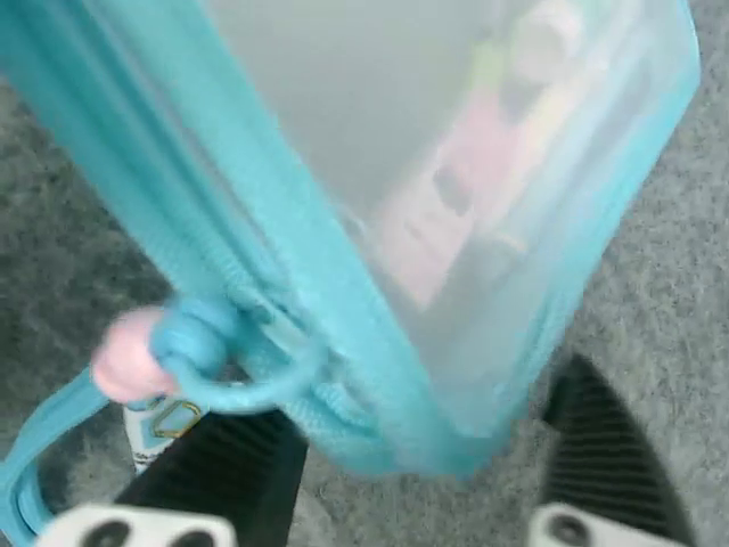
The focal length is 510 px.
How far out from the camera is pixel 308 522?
16.6 cm

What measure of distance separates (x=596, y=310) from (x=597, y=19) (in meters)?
0.103

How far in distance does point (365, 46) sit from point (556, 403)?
0.374 ft

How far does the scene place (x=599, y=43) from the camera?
0.577ft

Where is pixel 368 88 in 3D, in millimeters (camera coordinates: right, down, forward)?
(-2, -56, 156)

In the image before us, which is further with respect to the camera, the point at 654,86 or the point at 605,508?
the point at 654,86

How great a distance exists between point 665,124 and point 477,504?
0.496ft

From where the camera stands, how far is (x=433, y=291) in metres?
0.163

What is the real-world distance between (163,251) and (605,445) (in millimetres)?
88

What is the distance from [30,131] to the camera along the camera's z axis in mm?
145

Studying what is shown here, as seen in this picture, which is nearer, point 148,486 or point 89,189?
point 148,486

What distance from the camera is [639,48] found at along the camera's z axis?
181 mm

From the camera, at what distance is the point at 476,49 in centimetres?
16.8

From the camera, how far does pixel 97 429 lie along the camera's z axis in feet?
0.492

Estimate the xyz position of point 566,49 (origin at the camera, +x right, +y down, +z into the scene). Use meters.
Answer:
(0.064, -0.076, 0.174)

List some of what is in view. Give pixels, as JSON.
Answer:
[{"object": "zip ring", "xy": [245, 365]}]

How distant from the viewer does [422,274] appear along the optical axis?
162 mm
